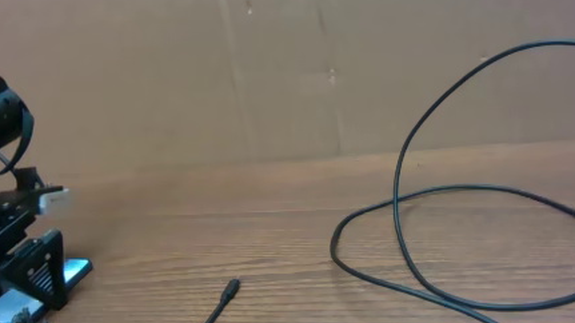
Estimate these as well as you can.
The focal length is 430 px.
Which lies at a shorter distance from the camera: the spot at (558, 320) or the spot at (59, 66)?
the spot at (558, 320)
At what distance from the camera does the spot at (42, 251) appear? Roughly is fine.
approx. 404 mm
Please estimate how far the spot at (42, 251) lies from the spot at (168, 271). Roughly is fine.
approx. 125 mm
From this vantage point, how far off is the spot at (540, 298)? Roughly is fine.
approx. 326 mm
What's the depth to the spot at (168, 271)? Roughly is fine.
approx. 453 mm
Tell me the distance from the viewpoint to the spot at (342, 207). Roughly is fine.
approx. 509 mm
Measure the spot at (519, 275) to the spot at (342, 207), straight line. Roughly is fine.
approx. 204 mm
